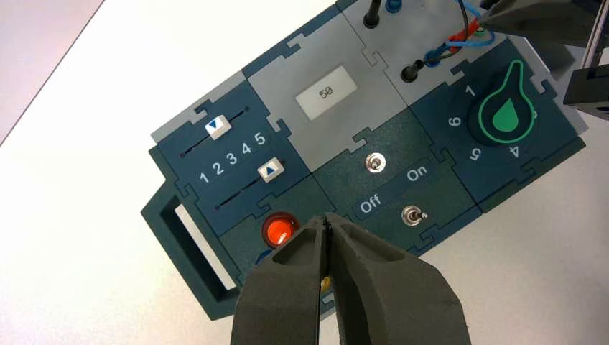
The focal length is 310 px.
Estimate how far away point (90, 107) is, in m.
0.369
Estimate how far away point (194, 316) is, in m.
0.370
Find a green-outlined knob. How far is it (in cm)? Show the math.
Location: (504, 115)
Endpoints: (490, 93), (532, 128)
Size in the image = sqrt((532 - 490)**2 + (128 - 93)**2) = 55 px
Real size ~ 4.2 cm
Depth = focal length * real size / size in the image = 310 * 4.2 / 55 = 23.7 cm
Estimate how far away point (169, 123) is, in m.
0.285
